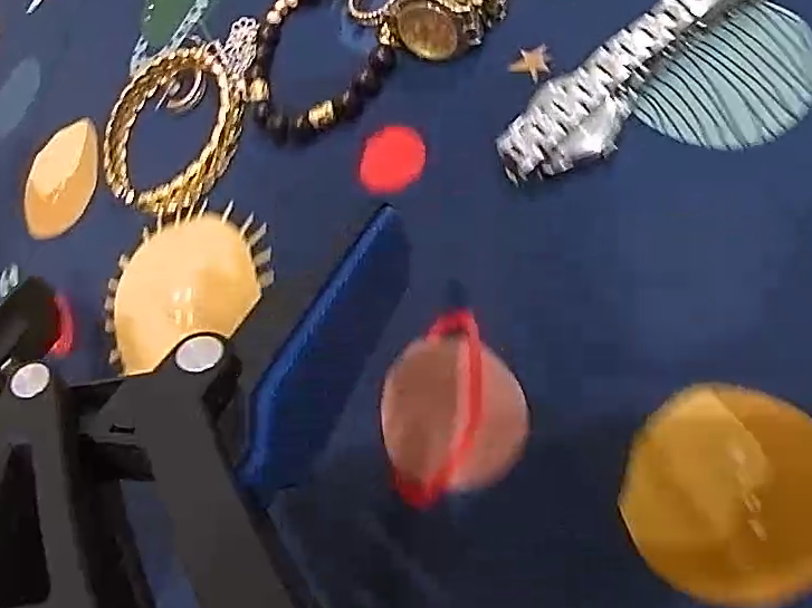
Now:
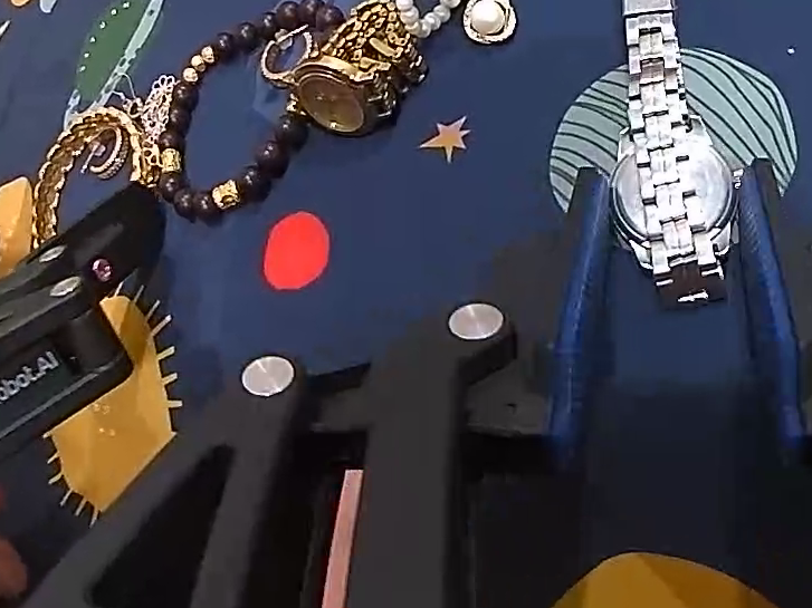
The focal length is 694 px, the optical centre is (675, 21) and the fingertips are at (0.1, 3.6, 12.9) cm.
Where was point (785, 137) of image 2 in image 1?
out of view
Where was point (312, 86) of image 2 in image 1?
[410, 17]
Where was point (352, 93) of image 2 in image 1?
[450, 22]
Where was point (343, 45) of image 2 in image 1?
out of view
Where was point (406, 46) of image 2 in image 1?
out of view
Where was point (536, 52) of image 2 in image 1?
out of view
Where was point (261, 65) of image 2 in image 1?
[347, 7]
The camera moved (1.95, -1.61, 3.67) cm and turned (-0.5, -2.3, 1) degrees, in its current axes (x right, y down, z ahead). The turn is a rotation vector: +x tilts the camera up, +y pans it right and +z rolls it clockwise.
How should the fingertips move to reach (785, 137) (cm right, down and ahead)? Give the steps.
Same point in image 1: out of view, so can't triangulate
Estimated depth ≈ 13.4 cm
Right of the camera = (x - centre x) · depth / focal length = (785 - 675) · 13.4 / 694 = 2.1 cm
Down from the camera = (y - centre y) · depth / focal length = (137 - 21) · 13.4 / 694 = 2.2 cm
From the fingertips = (right, down, depth) - fingertips = (2.1, 2.2, 13.4) - (0.1, 3.6, 12.9) = (2.0, -1.4, 0.5) cm
Would closing now pinch that exact spot? maybe
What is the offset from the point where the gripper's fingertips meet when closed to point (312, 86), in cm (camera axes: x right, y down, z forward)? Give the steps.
Same point in image 1: (410, 17)
Lens distortion: too large to triangulate
Estimated depth ≈ 14.2 cm
Right of the camera ≈ -8.3 cm
Down from the camera ≈ 1.5 cm
From the fingertips = (right, down, depth) - fingertips = (-8.3, 1.5, 14.2) - (0.1, 3.6, 12.9) = (-8.4, -2.1, 1.3) cm
Would closing now pinch that exact spot? no
